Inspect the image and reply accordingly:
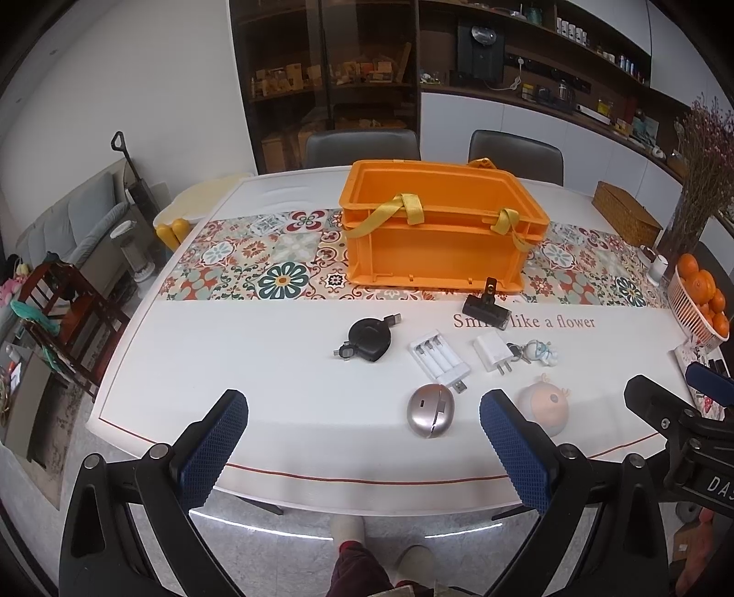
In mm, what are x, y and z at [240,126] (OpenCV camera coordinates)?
(-766, -1152, 1349)

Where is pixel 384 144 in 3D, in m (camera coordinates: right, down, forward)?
(0.066, -0.538, 0.792)

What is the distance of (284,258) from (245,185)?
489 millimetres

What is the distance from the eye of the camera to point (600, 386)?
0.979 feet

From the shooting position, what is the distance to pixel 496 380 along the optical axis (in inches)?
12.95

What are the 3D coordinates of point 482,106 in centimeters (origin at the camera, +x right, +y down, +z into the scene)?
(53.9, -93.2, 94.4)

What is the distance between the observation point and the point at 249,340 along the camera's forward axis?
38.8 cm

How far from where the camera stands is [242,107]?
1.030m

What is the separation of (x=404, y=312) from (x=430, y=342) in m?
0.068

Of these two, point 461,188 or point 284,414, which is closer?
point 284,414

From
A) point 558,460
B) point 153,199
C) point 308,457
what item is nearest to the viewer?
point 558,460

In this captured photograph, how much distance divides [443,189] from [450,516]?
987mm

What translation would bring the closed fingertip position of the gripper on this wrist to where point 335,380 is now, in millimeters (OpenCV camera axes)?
(-35, 50, 213)

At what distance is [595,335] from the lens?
357 millimetres

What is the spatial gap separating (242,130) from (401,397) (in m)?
1.804

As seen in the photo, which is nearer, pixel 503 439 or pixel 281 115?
pixel 503 439

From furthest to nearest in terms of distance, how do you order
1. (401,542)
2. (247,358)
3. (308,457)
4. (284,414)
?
(401,542), (247,358), (284,414), (308,457)

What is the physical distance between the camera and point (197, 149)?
1.422 metres

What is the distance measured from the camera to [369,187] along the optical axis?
1.581 feet

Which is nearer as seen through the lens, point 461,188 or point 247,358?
point 247,358

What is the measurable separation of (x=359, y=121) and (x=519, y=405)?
155.2 cm

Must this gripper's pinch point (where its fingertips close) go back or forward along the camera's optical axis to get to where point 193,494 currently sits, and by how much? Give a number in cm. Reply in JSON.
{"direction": "back", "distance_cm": 6.9}

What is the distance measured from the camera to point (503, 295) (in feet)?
1.389

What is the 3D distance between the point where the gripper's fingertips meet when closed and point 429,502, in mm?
207

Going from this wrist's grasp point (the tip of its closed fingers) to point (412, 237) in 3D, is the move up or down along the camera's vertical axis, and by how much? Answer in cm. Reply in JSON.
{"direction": "up", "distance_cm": 13.8}

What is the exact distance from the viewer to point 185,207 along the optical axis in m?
1.329

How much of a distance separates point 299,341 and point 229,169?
175.1cm
